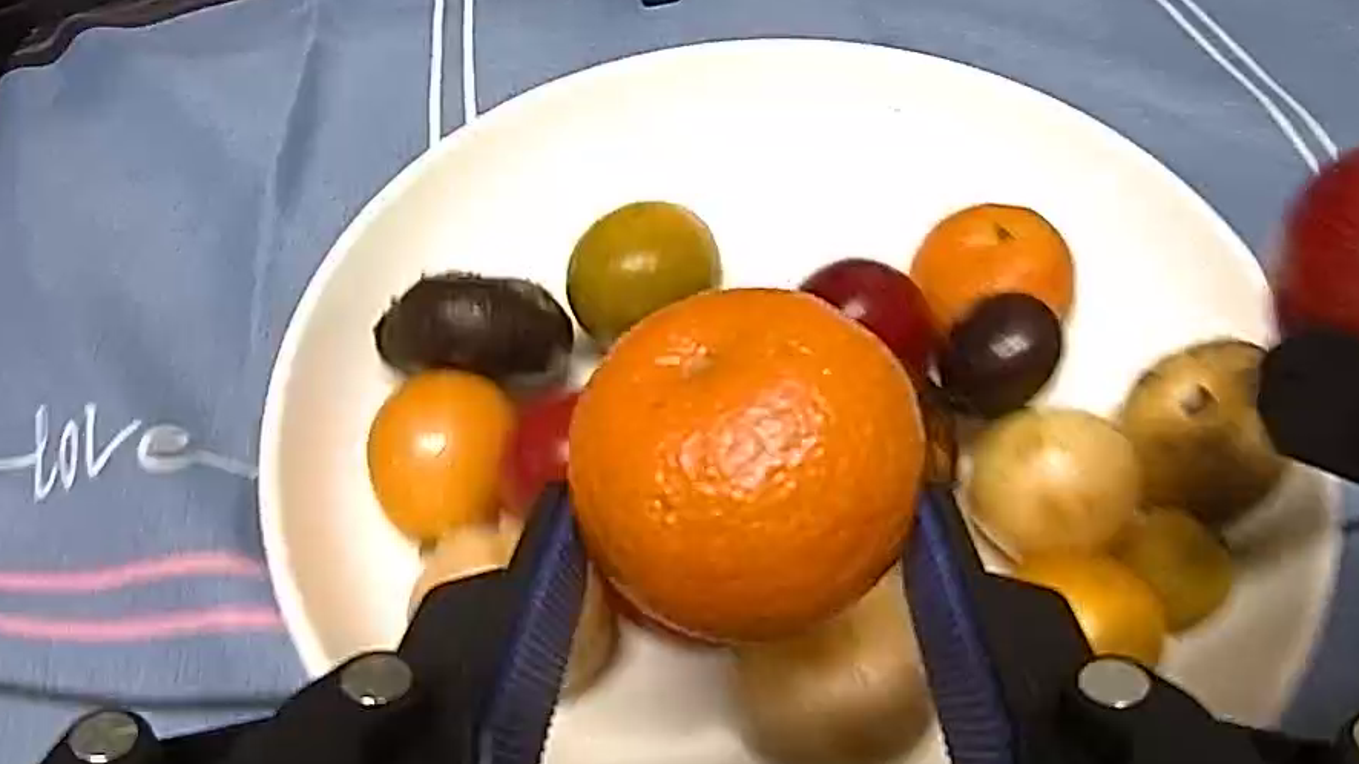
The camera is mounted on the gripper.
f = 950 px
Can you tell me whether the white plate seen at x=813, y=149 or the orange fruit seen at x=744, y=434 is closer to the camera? the orange fruit
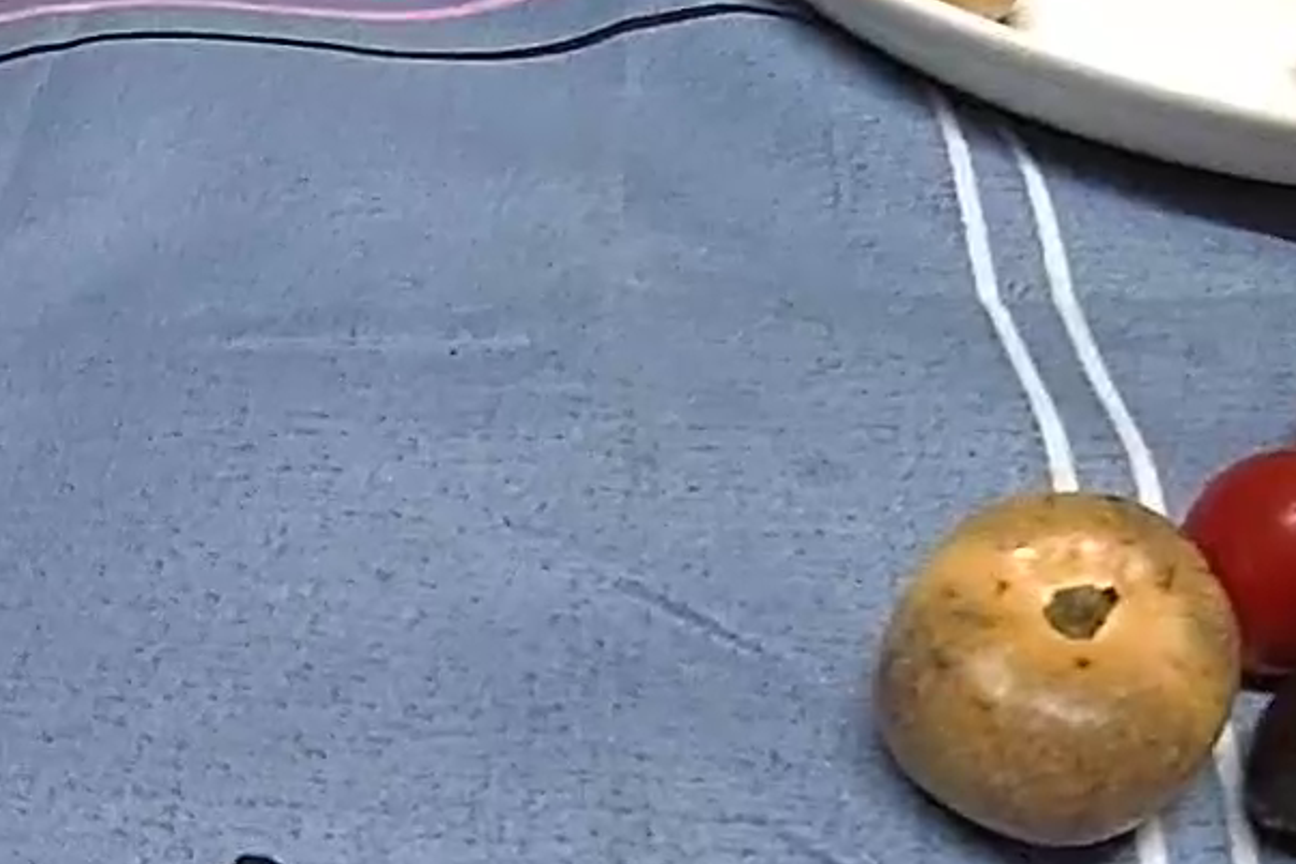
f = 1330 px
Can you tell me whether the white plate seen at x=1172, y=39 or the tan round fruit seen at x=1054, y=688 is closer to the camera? the tan round fruit
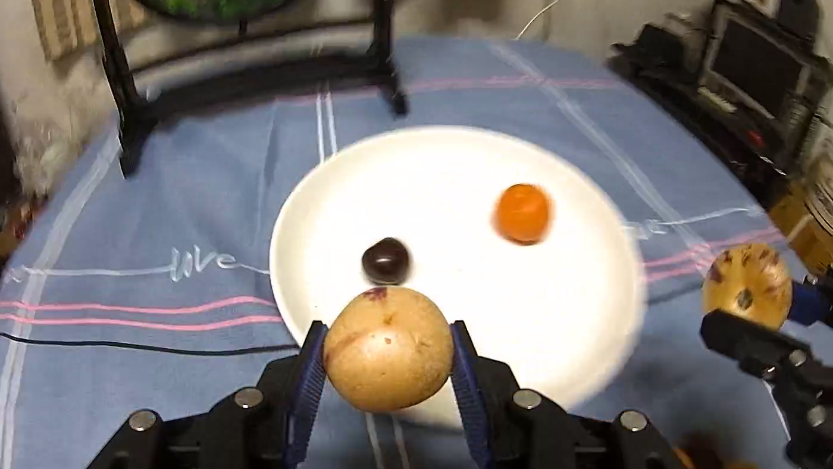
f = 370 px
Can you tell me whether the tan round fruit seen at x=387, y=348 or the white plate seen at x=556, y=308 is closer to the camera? the tan round fruit
